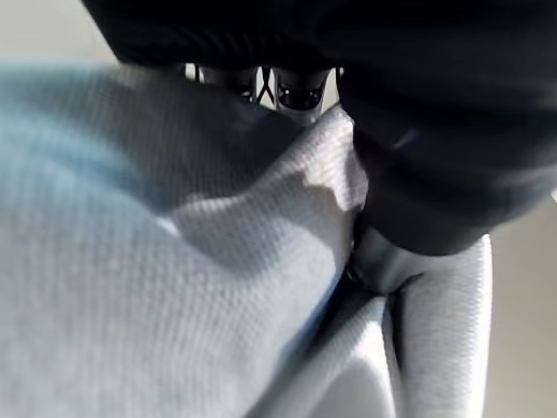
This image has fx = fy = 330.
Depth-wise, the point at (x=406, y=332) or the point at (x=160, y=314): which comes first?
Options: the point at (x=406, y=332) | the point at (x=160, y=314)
the point at (x=160, y=314)
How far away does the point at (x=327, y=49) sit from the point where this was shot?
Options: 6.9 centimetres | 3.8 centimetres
6.9 centimetres
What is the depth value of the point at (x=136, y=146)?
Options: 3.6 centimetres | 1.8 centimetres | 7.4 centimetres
7.4 centimetres
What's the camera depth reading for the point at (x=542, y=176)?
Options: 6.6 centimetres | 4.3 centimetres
6.6 centimetres
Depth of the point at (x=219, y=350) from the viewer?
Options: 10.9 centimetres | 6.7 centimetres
6.7 centimetres
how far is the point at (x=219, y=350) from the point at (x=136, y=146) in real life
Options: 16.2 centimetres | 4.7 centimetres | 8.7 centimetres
4.7 centimetres
